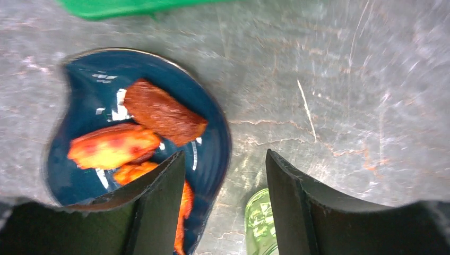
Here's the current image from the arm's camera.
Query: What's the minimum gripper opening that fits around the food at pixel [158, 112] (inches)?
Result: 1.3in
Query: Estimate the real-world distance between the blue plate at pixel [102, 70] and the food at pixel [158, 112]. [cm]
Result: 5.5cm
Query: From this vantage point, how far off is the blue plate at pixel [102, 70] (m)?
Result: 0.183m
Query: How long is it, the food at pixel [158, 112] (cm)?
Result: 7.1cm
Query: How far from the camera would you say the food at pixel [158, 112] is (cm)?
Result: 19.2cm
